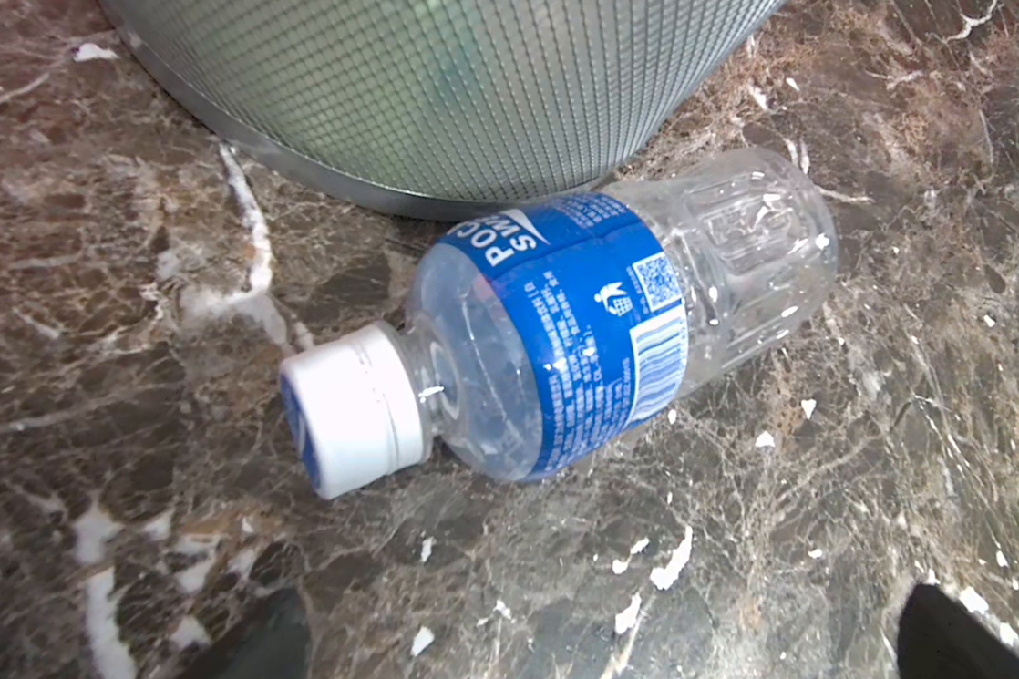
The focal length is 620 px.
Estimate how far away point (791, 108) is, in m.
0.318
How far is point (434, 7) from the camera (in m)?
0.123
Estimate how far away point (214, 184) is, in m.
0.176
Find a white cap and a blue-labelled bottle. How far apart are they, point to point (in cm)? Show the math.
White cap: at (345, 384), depth ≈ 12.6 cm
Blue-labelled bottle: at (582, 303), depth ≈ 13.9 cm
Gap across the image ≈ 5.0 cm
Depth gap = 13.9 − 12.6 = 1.3 cm
Total distance = √(gap across the image² + depth gap²) = √(5.0² + 1.3²) = 5.2 cm
